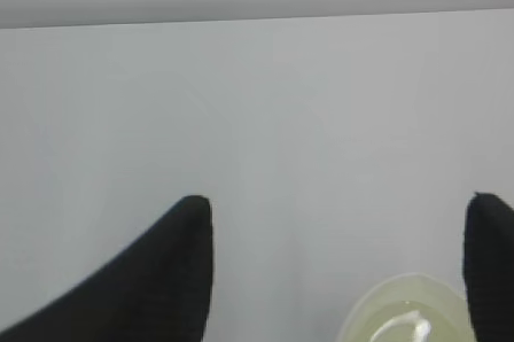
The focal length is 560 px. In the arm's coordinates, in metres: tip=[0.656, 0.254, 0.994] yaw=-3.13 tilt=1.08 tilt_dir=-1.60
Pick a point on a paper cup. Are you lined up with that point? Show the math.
Paper cup: at (409, 341)
Spot straight below the gripper: below the picture
Offset right in the picture: about 0.052 m
Offset up in the picture: about 0.039 m
Picture right, in the arm's axes = (cos(yaw), sin(yaw)) = (cos(-3.13), sin(-3.13)) = (-1.000, -0.012)
Picture up, in the arm's axes = (-sin(yaw), cos(yaw)) = (0.012, -1.000)
Move = offset right * picture right + offset up * picture up = 0.052 * (-1.000, -0.012) + 0.039 * (0.012, -1.000) = (-0.052, -0.040) m
New position = tip + move = (0.656, 0.254) + (-0.052, -0.040) = (0.604, 0.214) m
Distance to move = sqrt((-0.052)^2 + (-0.040)^2) = 0.066 m
Lined up (within 0.02 m)? 0.066 >= 0.02, so no
